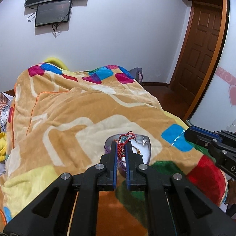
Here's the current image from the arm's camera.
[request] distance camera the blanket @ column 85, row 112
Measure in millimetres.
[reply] Roughly 302mm from the viewpoint.
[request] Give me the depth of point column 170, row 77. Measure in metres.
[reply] The camera is 1.987m from point column 170, row 77.
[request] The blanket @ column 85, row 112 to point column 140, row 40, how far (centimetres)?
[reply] It comes to 154.7cm.
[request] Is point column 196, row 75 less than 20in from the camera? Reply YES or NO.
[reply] NO.
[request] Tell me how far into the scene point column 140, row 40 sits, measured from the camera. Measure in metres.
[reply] I'd estimate 1.309m.
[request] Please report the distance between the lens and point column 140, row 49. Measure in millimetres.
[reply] Estimated at 1413mm.
